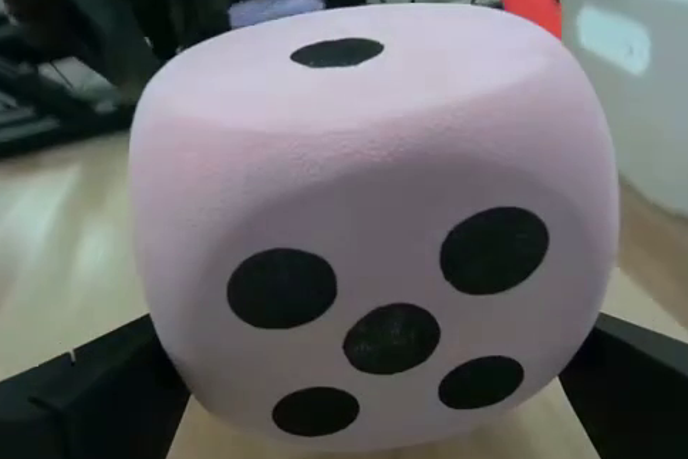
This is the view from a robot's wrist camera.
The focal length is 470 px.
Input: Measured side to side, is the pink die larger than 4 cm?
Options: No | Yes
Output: Yes
